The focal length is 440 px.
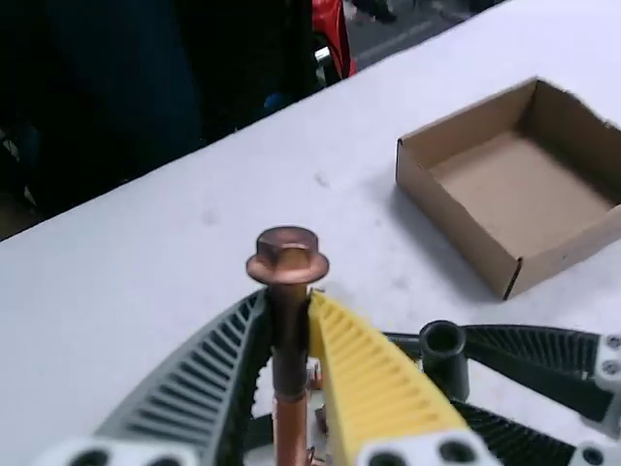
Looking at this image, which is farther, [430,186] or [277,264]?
[430,186]

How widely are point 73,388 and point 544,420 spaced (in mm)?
301

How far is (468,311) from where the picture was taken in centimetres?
30.3

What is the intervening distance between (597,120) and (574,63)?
0.155 metres

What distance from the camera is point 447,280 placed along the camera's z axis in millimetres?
320

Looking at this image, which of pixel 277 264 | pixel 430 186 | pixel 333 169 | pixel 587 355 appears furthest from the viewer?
pixel 333 169

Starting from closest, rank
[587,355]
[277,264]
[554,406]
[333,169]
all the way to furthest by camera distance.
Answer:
1. [277,264]
2. [587,355]
3. [554,406]
4. [333,169]

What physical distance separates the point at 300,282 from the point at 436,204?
0.243 metres

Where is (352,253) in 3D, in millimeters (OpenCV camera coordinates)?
(38, 20, 341)

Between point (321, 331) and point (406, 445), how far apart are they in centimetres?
4.0

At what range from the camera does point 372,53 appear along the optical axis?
1414 millimetres

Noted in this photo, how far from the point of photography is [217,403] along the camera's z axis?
87mm

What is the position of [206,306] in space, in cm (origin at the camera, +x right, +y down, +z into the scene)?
(-7.2, 5.7, 32.5)

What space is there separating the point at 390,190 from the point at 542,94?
15.2 centimetres

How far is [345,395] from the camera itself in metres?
0.091

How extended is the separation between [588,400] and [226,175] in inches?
12.64

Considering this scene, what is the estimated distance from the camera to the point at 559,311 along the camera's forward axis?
0.298 meters

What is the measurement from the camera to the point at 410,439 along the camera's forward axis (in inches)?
3.14

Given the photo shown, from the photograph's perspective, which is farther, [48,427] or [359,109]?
[359,109]

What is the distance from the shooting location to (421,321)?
0.303 metres

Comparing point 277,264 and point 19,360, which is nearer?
point 277,264

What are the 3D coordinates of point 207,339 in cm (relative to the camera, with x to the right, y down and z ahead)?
(-2.3, 2.6, 10.5)

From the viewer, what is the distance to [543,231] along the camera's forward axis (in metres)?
0.334
